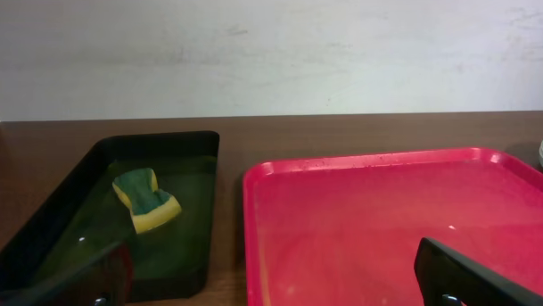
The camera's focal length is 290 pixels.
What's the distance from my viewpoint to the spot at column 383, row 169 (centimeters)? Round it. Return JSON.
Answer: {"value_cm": 43}
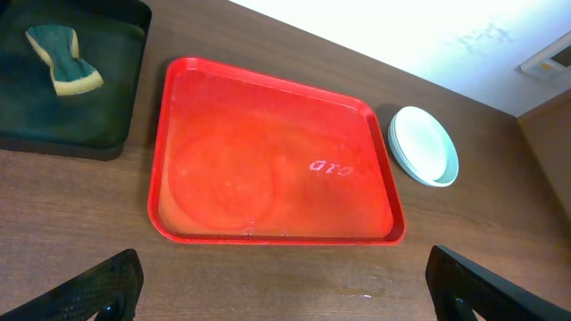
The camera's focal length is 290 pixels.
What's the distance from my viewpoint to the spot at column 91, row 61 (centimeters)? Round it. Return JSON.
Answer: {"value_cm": 41}
